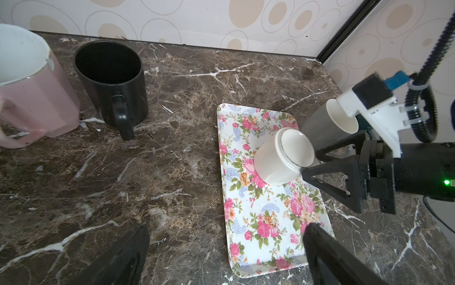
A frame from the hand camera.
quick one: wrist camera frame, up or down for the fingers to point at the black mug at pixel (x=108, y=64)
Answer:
up
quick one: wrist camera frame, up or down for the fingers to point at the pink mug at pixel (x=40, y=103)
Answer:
up
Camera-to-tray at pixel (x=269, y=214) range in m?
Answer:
0.291 m
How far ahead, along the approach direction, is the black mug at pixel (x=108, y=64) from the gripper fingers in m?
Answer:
0.219 m
